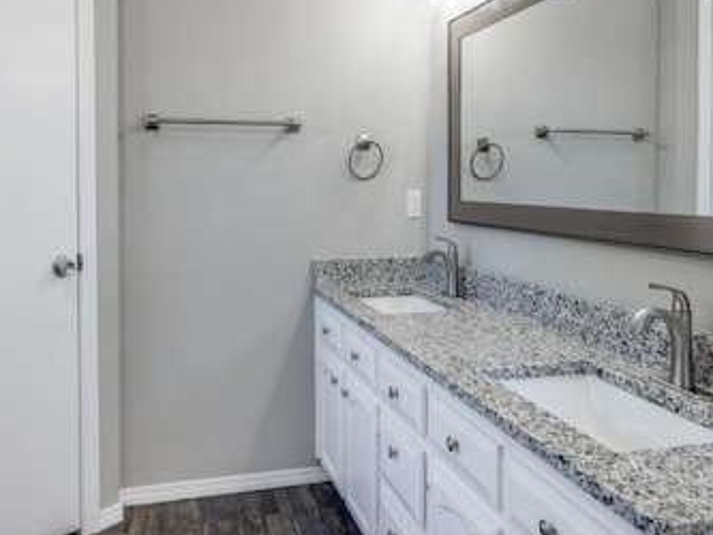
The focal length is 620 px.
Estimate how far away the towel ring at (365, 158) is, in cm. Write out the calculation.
Edge pixels: (365, 135), (365, 181)
Physical span ≈ 19.2 cm
Span in the image = 181 - 135 = 46 px
Depth = focal length × physical span / span in the image = 620 × 19.2 / 46 = 258.8 cm
